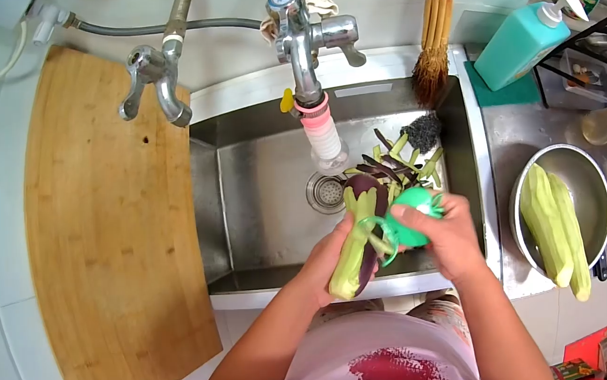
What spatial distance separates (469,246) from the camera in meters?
0.250

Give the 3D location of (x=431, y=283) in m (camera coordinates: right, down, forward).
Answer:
(0.223, 0.164, 0.452)

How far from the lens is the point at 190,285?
19.86 inches

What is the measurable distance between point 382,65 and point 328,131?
319 mm

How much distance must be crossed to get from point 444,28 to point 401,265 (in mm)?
473

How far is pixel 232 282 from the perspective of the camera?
736mm

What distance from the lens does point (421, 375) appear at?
0.819 feet

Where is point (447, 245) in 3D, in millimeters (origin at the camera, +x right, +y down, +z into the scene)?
(139, 53, 252)

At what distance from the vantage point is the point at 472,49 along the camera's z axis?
0.460 metres

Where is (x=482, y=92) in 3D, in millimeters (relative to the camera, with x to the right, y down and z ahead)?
(322, -196, 445)

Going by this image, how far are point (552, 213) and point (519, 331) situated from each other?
0.781 feet

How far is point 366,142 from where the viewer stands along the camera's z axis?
27.14 inches

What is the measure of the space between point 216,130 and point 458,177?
62.9 centimetres

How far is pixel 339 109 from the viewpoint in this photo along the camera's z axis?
666mm

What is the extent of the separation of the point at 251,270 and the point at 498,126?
0.665 m

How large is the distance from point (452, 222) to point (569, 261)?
25.8 cm

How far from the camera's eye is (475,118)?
453 mm

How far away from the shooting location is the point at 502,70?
0.380m
